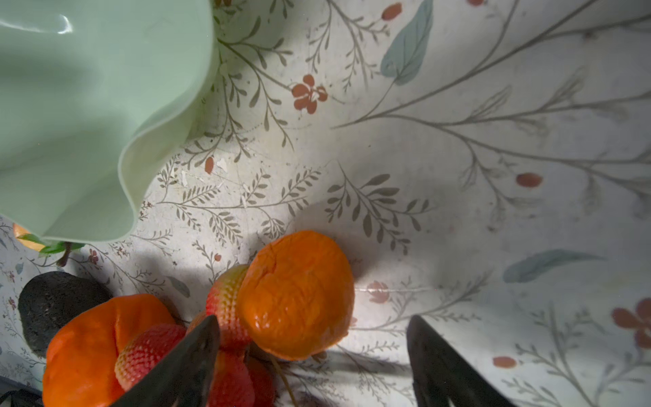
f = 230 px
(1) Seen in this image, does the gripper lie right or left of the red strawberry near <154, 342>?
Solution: right
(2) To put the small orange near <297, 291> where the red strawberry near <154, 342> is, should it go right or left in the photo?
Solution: left
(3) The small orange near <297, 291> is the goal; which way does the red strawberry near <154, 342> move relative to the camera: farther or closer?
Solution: closer
